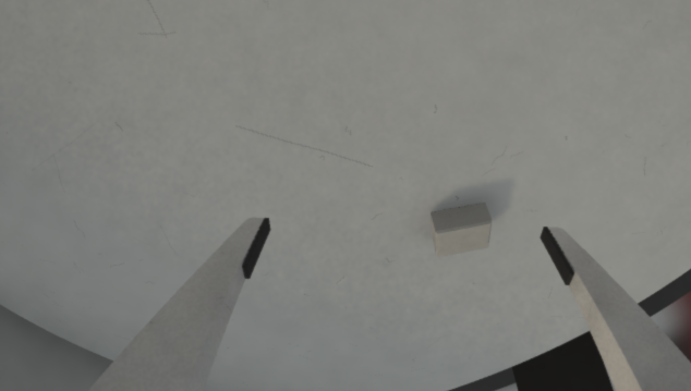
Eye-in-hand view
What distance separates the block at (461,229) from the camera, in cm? around 18.0 centimeters
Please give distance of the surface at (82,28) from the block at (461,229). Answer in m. around 0.198 meters
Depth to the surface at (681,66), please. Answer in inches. around 4.9 inches
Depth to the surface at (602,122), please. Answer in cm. around 15.0 centimeters
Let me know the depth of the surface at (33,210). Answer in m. around 0.188 meters
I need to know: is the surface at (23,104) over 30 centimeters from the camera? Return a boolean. false
